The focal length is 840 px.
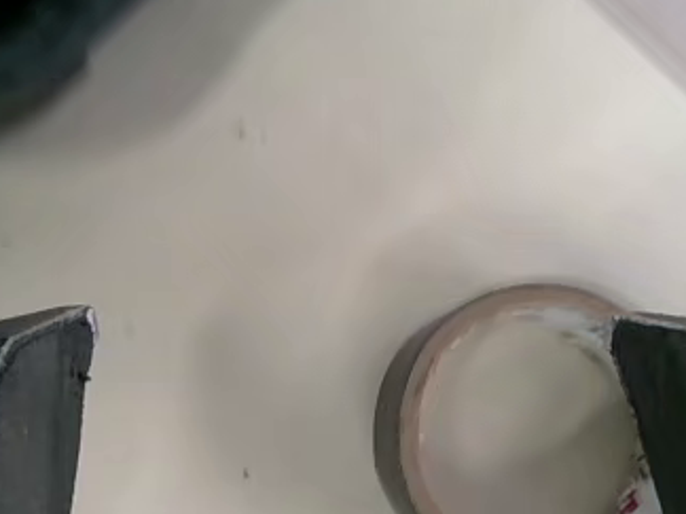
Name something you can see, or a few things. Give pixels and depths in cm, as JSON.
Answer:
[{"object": "tape roll", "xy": [528, 434], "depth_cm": 14.1}]

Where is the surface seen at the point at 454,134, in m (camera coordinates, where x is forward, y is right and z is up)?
(0.161, 0.021, 0.023)

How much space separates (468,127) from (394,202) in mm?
21

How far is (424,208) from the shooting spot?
157mm

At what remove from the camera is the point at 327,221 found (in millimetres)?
153

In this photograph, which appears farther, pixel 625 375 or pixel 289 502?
pixel 289 502

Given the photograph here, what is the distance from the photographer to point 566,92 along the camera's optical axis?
0.551 feet

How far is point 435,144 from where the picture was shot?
0.160m

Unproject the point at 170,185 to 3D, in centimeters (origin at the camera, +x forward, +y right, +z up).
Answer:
(14.9, -3.1, 1.3)

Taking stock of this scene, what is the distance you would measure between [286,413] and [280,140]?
0.050 m

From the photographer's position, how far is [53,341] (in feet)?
0.291

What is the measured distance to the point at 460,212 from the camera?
6.22 inches

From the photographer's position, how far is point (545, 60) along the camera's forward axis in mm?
169

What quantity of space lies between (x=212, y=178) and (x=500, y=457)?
70 mm

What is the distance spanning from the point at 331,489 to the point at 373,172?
0.058 m

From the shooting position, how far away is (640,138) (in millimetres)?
168

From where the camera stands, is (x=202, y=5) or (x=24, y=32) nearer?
(x=24, y=32)
